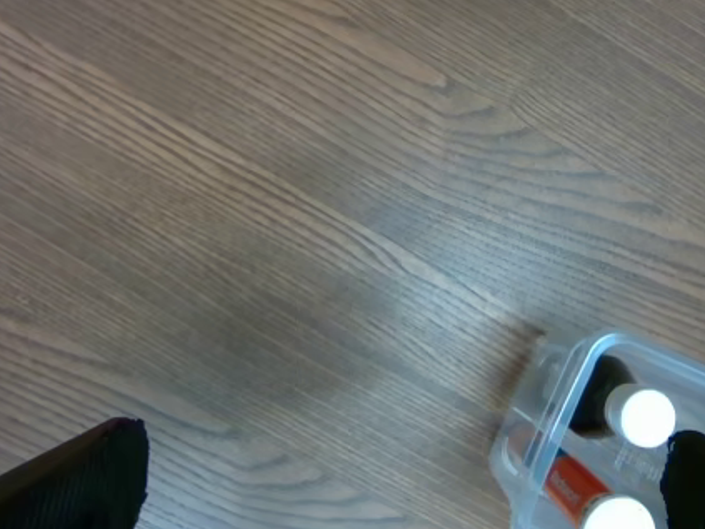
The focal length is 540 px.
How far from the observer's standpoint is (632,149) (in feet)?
1.26

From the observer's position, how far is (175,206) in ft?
1.23

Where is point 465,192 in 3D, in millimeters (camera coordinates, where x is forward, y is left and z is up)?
(380, -81, 51)

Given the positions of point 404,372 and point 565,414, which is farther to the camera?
point 404,372

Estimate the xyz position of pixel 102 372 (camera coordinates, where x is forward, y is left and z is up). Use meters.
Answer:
(0.374, 0.164, -0.071)

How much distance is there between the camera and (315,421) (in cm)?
37.6

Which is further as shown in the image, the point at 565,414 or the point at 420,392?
the point at 420,392

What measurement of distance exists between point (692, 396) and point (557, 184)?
0.622 feet

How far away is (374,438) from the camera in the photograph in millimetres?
377

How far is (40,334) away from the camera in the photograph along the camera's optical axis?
0.37 meters

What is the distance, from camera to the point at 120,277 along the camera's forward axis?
14.76 inches

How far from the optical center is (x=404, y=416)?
1.237 ft

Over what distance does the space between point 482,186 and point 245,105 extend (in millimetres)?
174

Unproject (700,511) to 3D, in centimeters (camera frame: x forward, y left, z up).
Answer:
(7.9, -5.4, -3.9)

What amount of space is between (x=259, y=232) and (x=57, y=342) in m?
0.15

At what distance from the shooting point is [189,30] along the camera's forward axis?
37.8 cm

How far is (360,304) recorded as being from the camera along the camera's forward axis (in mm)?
377

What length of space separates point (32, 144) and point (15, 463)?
20.8 centimetres

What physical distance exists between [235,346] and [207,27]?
0.716 feet

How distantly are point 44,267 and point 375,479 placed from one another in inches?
10.35
